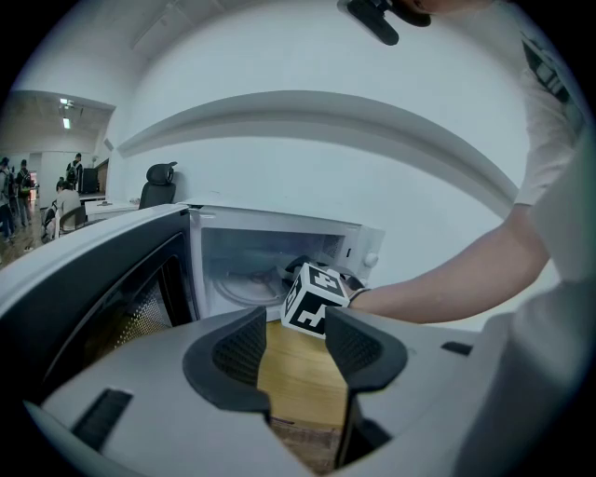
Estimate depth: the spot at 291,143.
About 64.0 centimeters.
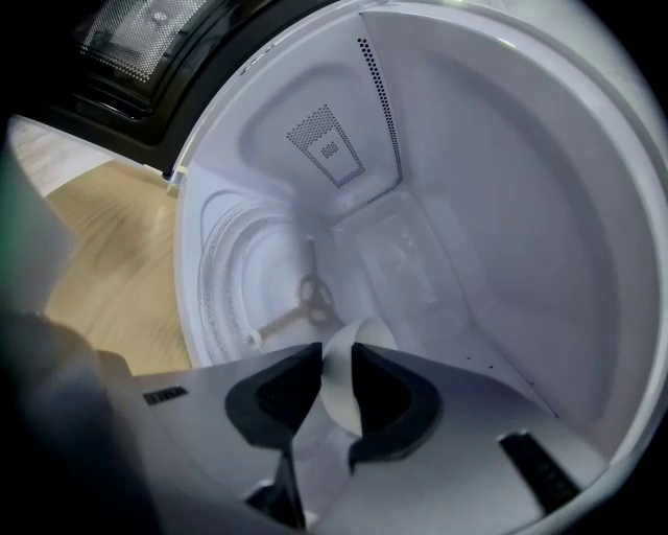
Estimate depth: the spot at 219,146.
About 10.0 centimeters.
